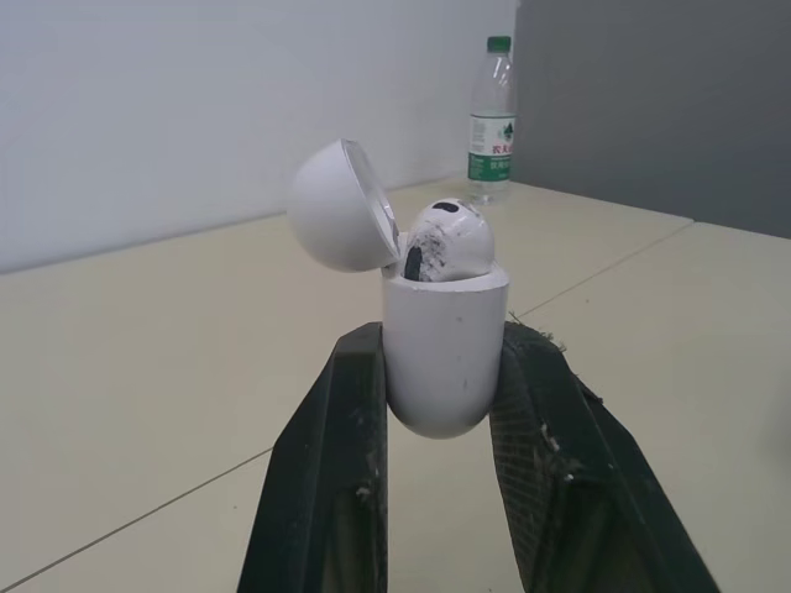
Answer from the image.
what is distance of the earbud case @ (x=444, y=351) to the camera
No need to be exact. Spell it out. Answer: Eight centimetres.
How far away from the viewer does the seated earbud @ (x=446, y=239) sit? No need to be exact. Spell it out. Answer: Seven centimetres.
